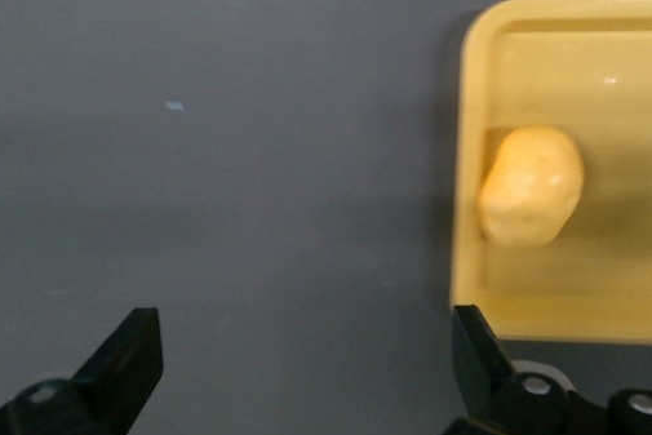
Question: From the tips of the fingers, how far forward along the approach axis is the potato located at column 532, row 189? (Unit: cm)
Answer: 17.6 centimeters

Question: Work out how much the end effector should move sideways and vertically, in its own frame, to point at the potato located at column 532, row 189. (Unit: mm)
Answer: 140 millimeters to the right, 21 millimeters up

